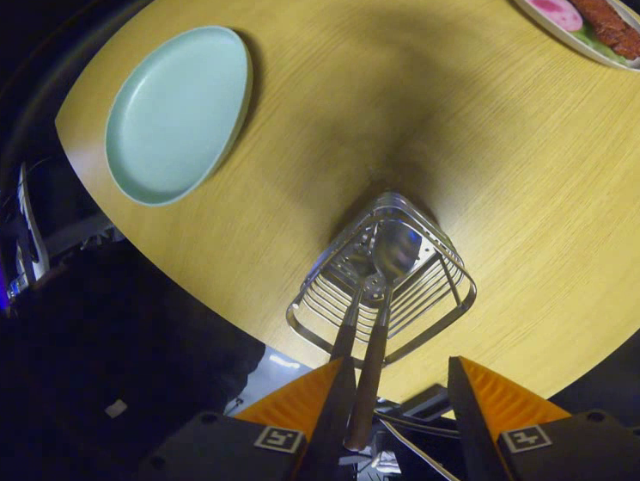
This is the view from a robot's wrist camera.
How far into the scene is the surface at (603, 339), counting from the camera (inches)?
8.0 in
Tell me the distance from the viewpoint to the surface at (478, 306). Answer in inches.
9.0 in
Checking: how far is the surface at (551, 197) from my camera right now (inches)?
7.1 in
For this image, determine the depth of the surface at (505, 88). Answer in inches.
6.4 in
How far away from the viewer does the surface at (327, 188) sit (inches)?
9.1 in
